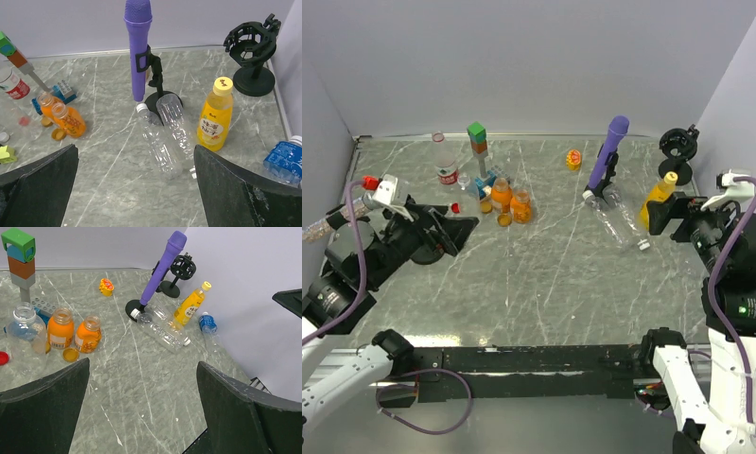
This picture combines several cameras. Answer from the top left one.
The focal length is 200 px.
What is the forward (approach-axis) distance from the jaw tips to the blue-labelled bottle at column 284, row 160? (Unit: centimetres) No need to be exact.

13 centimetres

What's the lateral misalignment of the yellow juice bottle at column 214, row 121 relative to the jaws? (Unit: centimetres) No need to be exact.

14 centimetres right

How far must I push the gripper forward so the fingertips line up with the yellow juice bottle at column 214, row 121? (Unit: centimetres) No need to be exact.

17 centimetres

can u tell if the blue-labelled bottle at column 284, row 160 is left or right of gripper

right

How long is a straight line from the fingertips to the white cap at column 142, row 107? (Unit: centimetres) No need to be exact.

40 centimetres

